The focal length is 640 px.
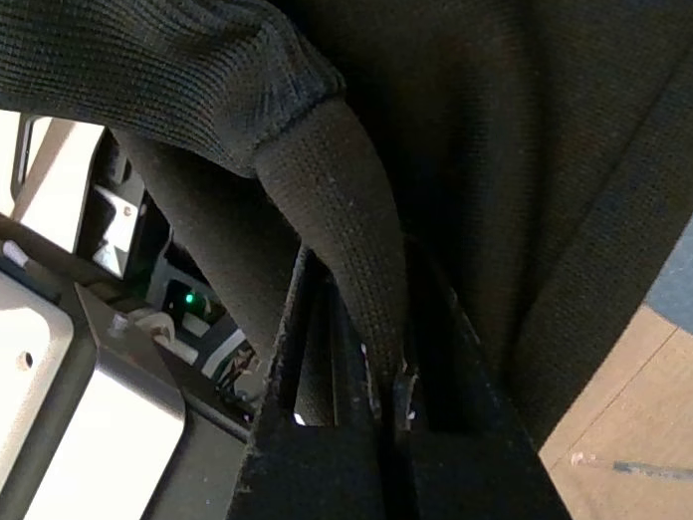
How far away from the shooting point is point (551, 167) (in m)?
0.12

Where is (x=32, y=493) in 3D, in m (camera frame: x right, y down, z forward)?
(-0.148, 0.110, 0.293)

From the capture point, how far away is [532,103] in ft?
0.40

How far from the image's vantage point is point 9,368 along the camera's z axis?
0.933 ft

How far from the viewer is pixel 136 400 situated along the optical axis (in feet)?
0.90

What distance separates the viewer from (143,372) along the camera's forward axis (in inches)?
11.26

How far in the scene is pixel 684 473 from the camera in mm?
846

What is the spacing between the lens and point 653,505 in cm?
86.6

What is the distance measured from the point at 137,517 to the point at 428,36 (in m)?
0.25

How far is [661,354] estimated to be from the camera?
0.83 meters

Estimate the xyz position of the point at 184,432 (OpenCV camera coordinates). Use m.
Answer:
(-0.071, 0.075, 0.276)

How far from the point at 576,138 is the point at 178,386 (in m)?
0.22

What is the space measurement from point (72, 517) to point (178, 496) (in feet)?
0.18

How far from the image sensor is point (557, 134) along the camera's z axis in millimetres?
123

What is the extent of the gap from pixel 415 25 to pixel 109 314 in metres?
0.26

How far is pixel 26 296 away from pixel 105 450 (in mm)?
84

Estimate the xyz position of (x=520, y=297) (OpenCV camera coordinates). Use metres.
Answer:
(0.033, 0.007, 0.126)

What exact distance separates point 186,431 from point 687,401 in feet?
2.46
